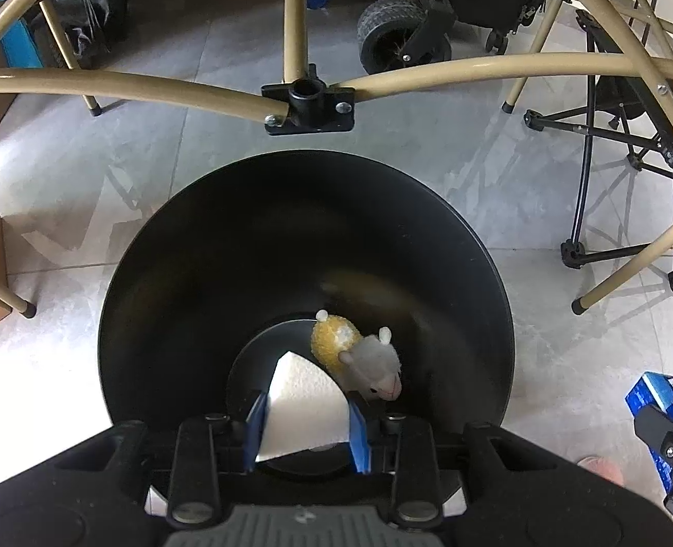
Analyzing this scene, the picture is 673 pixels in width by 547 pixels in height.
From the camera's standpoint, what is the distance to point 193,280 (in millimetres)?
248

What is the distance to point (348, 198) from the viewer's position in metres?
0.252

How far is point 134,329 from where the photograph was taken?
195 millimetres

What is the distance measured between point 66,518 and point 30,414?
0.514 m

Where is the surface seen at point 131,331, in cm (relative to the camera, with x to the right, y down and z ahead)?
(-11.4, 3.1, 19.2)

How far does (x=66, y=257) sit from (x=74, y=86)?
1.435ft

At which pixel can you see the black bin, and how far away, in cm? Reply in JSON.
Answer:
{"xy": [207, 250], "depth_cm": 24.5}

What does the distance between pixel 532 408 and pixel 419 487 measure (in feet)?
1.524

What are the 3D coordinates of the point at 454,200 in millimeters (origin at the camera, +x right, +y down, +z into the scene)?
(181, -112, 564)

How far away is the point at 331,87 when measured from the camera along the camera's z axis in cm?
19.1

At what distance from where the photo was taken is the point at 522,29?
87.6cm

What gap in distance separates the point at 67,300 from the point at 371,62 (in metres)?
0.629

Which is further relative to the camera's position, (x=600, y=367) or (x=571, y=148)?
(x=571, y=148)

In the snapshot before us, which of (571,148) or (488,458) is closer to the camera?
(488,458)

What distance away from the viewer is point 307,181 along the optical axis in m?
0.242

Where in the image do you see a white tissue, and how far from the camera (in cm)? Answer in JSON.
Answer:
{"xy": [302, 405], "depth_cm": 12.9}

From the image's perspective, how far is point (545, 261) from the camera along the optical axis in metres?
0.535

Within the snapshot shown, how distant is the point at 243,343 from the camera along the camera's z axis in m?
0.418

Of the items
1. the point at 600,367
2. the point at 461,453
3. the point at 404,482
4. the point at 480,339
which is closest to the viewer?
the point at 404,482
